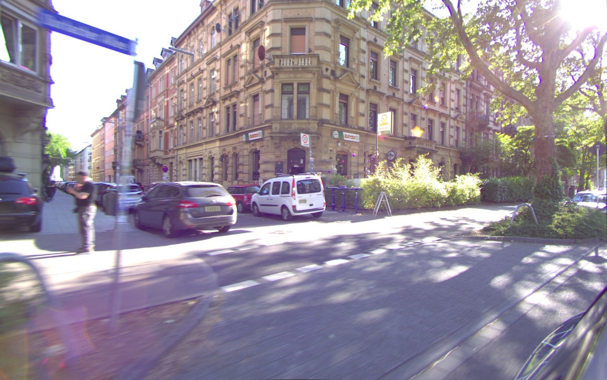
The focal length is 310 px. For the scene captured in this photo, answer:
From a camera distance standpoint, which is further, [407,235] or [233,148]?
[233,148]

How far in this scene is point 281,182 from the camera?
13.0 metres

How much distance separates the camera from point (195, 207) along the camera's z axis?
789 cm

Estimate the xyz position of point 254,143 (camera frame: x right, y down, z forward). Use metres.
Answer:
(-3.11, -2.84, 21.94)

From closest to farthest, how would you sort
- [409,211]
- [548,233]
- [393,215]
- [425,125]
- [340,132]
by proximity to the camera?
[548,233]
[393,215]
[409,211]
[340,132]
[425,125]

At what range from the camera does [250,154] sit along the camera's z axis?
22727 mm

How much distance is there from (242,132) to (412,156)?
1445cm

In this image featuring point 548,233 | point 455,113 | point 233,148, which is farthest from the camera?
point 455,113

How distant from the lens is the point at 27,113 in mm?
12123

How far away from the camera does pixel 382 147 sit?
2440 centimetres

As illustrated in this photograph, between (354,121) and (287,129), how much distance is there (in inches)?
222

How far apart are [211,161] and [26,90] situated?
57.6 ft

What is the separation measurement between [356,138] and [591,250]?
1543cm

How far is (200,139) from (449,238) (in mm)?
25107

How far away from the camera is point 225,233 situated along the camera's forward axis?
8291 mm

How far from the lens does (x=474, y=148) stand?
30.5 m

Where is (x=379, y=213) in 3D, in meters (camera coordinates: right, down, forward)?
(3.64, 1.19, 14.34)

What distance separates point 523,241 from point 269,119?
15339 mm

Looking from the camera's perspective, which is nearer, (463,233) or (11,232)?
(11,232)

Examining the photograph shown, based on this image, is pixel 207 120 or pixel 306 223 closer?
pixel 306 223

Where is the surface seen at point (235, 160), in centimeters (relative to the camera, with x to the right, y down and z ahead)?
(-514, -203, 2513)

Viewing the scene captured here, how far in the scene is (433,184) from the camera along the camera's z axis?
17.2 metres

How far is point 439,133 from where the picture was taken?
30068 mm
